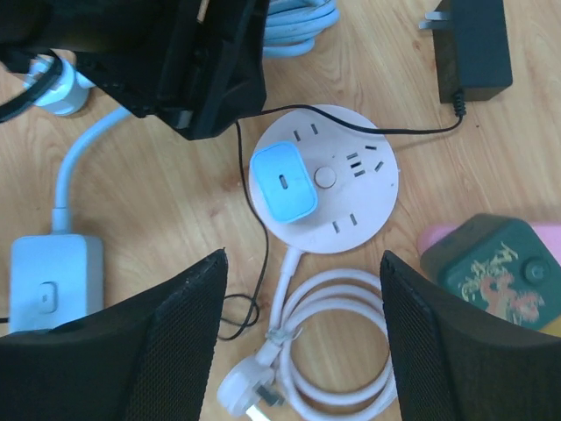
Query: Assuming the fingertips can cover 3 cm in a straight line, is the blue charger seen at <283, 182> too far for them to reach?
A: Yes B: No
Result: A
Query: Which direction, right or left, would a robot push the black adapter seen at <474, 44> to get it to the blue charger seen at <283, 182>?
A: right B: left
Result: B
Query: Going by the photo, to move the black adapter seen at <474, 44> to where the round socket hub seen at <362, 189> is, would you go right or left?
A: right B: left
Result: B
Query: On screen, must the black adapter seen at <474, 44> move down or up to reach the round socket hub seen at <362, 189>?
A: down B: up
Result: A
